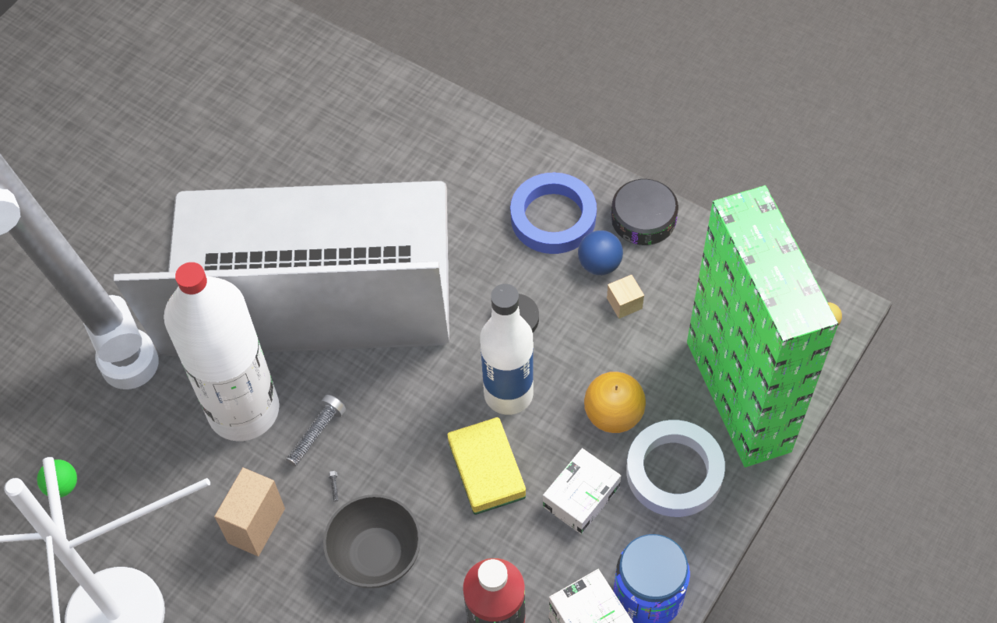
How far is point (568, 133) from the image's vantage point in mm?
2750

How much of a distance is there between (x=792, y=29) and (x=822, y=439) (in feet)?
2.929

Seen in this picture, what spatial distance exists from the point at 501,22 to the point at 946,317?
104.0 cm

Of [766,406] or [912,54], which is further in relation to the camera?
[912,54]

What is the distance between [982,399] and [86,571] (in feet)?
5.159

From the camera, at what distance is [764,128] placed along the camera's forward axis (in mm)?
2745

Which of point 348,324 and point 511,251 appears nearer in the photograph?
point 348,324

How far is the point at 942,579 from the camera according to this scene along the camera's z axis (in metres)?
2.294

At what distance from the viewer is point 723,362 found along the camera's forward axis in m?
1.661

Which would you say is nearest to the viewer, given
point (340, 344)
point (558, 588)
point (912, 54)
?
point (558, 588)

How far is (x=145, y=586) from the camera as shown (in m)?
1.634

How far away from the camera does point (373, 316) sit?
1.704 metres

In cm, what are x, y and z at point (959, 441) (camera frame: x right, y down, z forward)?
(76.7, 21.6, 241.3)

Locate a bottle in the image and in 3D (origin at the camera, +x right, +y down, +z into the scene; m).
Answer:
(507, 354), at (0.010, 0.048, 1.621)

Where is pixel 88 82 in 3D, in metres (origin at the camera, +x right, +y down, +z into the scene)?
(-0.571, -0.318, 2.018)

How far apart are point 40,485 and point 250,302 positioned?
312 millimetres

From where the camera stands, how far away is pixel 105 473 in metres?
1.720

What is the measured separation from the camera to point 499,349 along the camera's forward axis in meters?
1.617
